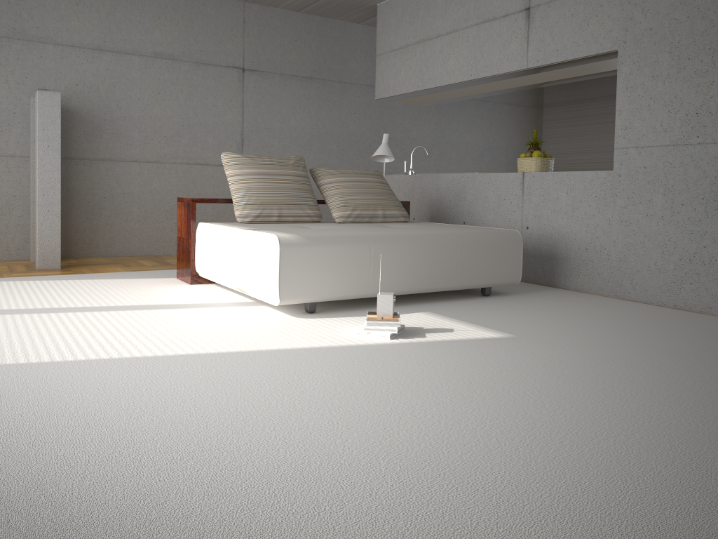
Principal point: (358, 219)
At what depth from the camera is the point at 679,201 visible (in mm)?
4477

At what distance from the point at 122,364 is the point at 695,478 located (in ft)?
7.41

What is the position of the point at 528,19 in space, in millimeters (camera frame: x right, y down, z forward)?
(1550, -1834, 5673)

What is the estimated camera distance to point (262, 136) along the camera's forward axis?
7974 millimetres

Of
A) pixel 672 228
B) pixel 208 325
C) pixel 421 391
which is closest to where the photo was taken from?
pixel 421 391

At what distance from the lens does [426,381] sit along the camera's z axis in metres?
2.63

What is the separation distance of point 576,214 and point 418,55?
2.82 metres

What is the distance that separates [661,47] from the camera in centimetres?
459

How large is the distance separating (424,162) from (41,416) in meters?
7.72

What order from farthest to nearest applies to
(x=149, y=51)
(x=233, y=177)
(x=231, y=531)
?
(x=149, y=51)
(x=233, y=177)
(x=231, y=531)

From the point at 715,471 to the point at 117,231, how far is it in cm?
652

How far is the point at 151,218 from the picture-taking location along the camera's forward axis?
7274 mm

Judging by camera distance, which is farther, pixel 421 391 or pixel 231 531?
pixel 421 391

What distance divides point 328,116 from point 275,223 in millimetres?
3620

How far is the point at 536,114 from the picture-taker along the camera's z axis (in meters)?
10.6

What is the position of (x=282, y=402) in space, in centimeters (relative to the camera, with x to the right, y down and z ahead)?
(-29, 68, 233)

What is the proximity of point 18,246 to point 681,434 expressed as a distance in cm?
649

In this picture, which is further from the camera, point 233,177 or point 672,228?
point 233,177

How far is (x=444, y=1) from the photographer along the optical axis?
6.66 meters

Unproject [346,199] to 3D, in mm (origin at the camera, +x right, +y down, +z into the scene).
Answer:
(-109, -179, 5496)

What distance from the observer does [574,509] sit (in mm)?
1574

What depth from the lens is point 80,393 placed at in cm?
238

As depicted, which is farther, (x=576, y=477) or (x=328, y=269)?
(x=328, y=269)
